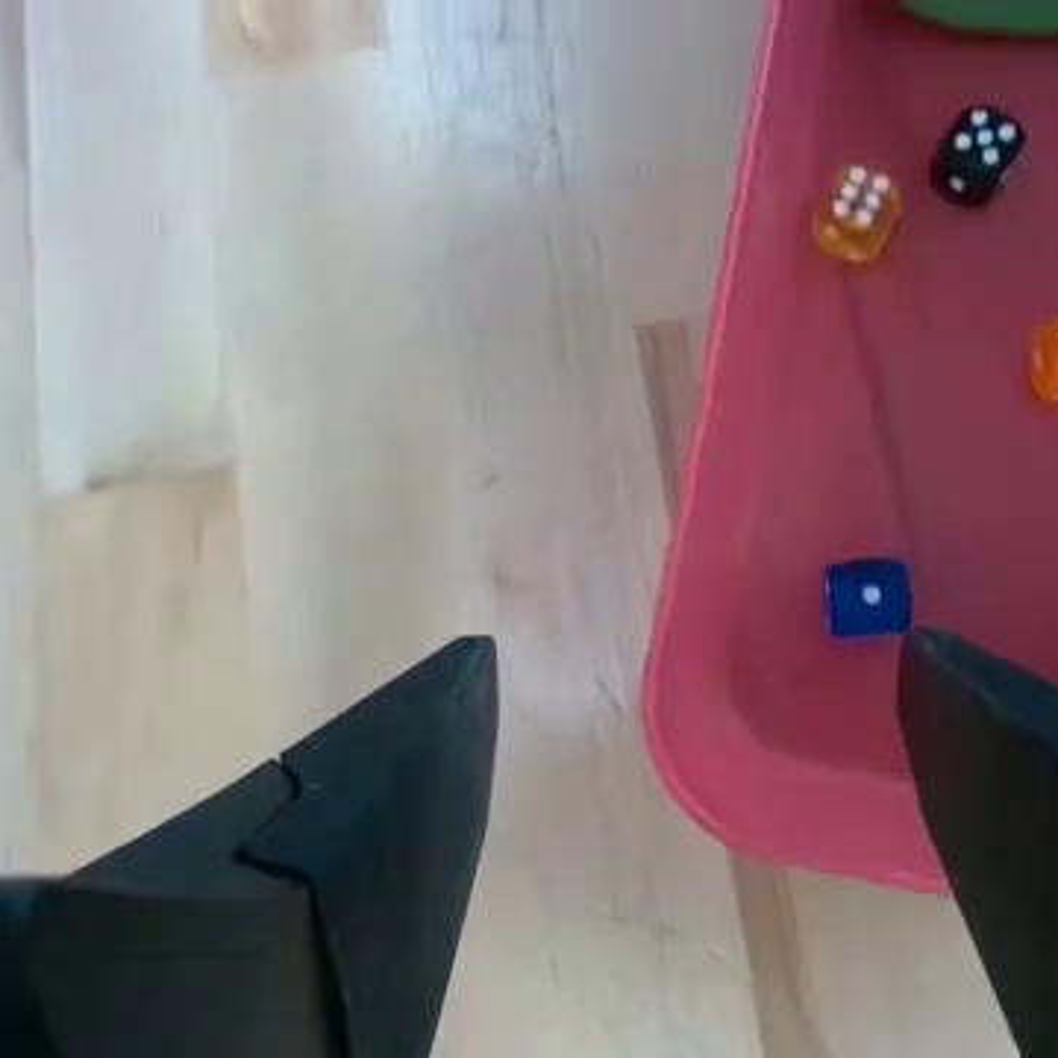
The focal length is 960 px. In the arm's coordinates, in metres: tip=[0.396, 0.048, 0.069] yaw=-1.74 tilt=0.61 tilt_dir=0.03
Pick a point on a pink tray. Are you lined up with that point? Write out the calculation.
Pink tray: pixel (883, 445)
Going straight down, the gripper lands at: (738, 716)
Offset right in the image ≈ 0.030 m
Offset up in the image ≈ 0.052 m
Image right, in the arm's axes = (cos(yaw), sin(yaw)) = (cos(-1.74), sin(-1.74)) = (-0.168, -0.986)
Image up, in the arm's axes = (-sin(yaw), cos(yaw)) = (0.986, -0.168)
Move = offset right · image right + offset up · image up = 0.030 · (-0.168, -0.986) + 0.052 · (0.986, -0.168) = (0.046, -0.038) m
Target = tip + move = (0.396, 0.048) + (0.046, -0.038) = (0.442, 0.010) m
Distance to move = √(0.046² + (-0.038)²) = 0.060 m
Lined up (within 0.02 m)? 0.060 ≥ 0.02, so no
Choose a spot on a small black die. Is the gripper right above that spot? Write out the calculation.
Small black die: pixel (980, 148)
Going straight down, the gripper lands at: (738, 716)
Offset right in the image ≈ 0.051 m
Offset up in the image ≈ 0.107 m
Image right, in the arm's axes = (cos(yaw), sin(yaw)) = (cos(-1.74), sin(-1.74)) = (-0.168, -0.986)
Image up, in the arm's axes = (-sin(yaw), cos(yaw)) = (0.986, -0.168)
Move = offset right · image right + offset up · image up = 0.051 · (-0.168, -0.986) + 0.107 · (0.986, -0.168) = (0.097, -0.068) m
Target = tip + move = (0.396, 0.048) + (0.097, -0.068) = (0.493, -0.020) m
Distance to move = √(0.097² + (-0.068)²) = 0.118 m
Lined up (within 0.02 m)? 0.118 ≥ 0.02, so no
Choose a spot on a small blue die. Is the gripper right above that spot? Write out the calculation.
Small blue die: pixel (871, 583)
Going straight down, the gripper lands at: (738, 716)
Offset right in the image ≈ 0.025 m
Offset up in the image ≈ 0.022 m
Image right, in the arm's axes = (cos(yaw), sin(yaw)) = (cos(-1.74), sin(-1.74)) = (-0.168, -0.986)
Image up, in the arm's axes = (-sin(yaw), cos(yaw)) = (0.986, -0.168)
Move = offset right · image right + offset up · image up = 0.025 · (-0.168, -0.986) + 0.022 · (0.986, -0.168) = (0.017, -0.028) m
Target = tip + move = (0.396, 0.048) + (0.017, -0.028) = (0.413, 0.020) m
Distance to move = √(0.017² + (-0.028)²) = 0.033 m
Lined up (within 0.02 m)? 0.033 ≥ 0.02, so no
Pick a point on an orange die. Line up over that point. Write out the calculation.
Orange die: pixel (856, 218)
Going straight down, the gripper lands at: (738, 716)
Offset right in the image ≈ 0.026 m
Offset up in the image ≈ 0.094 m
Image right, in the arm's axes = (cos(yaw), sin(yaw)) = (cos(-1.74), sin(-1.74)) = (-0.168, -0.986)
Image up, in the arm's axes = (-sin(yaw), cos(yaw)) = (0.986, -0.168)
Move = offset right · image right + offset up · image up = 0.026 · (-0.168, -0.986) + 0.094 · (0.986, -0.168) = (0.088, -0.041) m
Target = tip + move = (0.396, 0.048) + (0.088, -0.041) = (0.484, 0.007) m
Distance to move = √(0.088² + (-0.041)²) = 0.097 m
Lined up already (within 0.02 m)? 0.097 ≥ 0.02, so no
